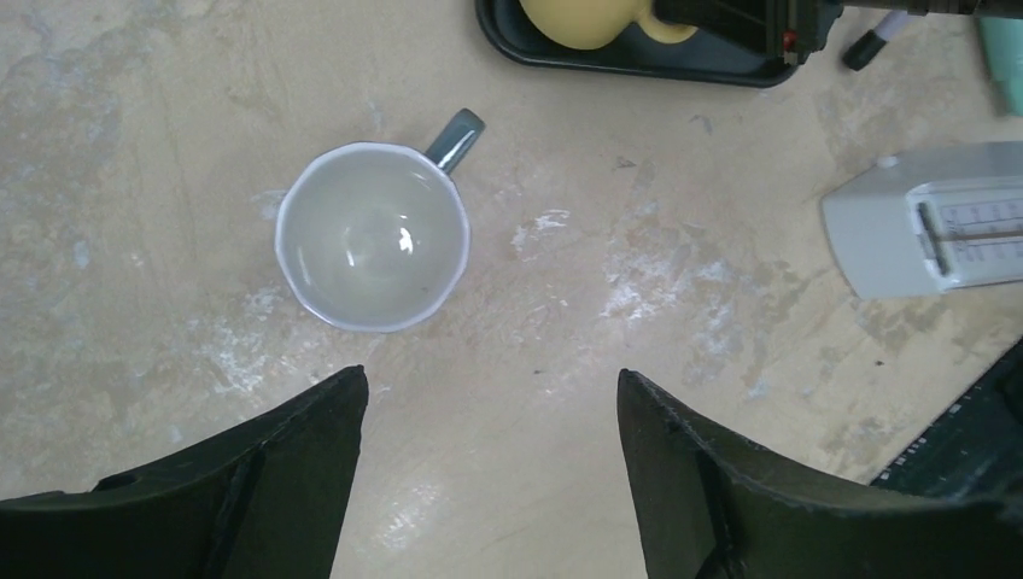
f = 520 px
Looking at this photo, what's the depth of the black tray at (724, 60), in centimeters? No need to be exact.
38 cm.
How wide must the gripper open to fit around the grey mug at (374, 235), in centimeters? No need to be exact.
8 cm.
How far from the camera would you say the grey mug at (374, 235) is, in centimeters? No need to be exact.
27 cm.
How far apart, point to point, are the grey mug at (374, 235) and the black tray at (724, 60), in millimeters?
285 mm.
